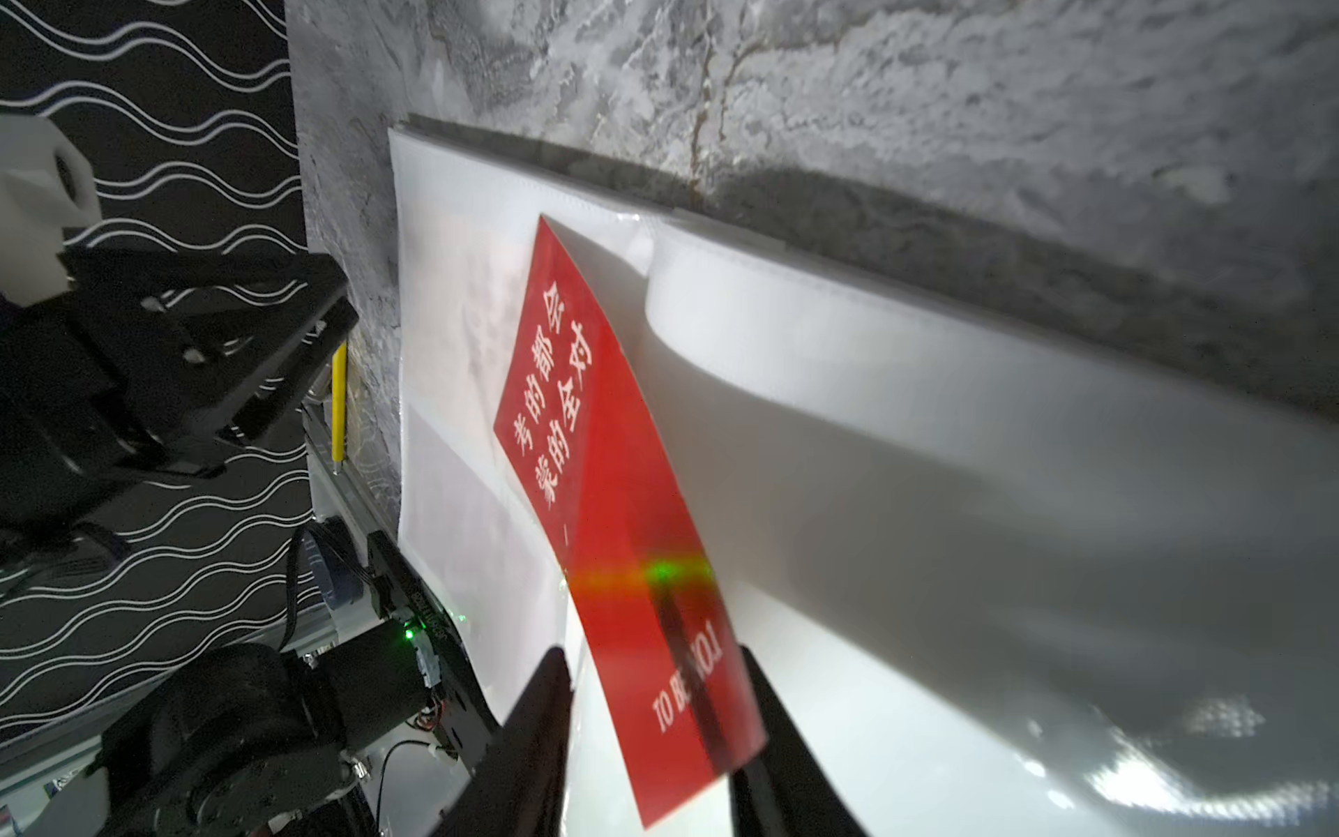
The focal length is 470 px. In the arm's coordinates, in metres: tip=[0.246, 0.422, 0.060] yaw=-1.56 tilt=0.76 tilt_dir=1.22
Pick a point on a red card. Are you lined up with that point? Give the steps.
Red card: pixel (574, 425)
Where the gripper would land if it went straight down: (743, 596)
Gap right in the image ≈ -0.053 m
Gap up in the image ≈ 0.037 m
Image right, in the arm's axes = (cos(yaw), sin(yaw)) = (cos(-1.56), sin(-1.56)) = (0.011, -1.000)
Image up, in the arm's axes = (-sin(yaw), cos(yaw)) = (1.000, 0.011)
Move = gap right × image right + gap up × image up = -0.053 × (0.011, -1.000) + 0.037 × (1.000, 0.011) = (0.036, 0.053) m
Target = tip + move = (0.246, 0.422) + (0.036, 0.053) = (0.282, 0.475) m
Length of the move = √(0.036² + 0.053²) = 0.064 m
Lined up (within 0.02 m)? 0.064 ≥ 0.02, so no
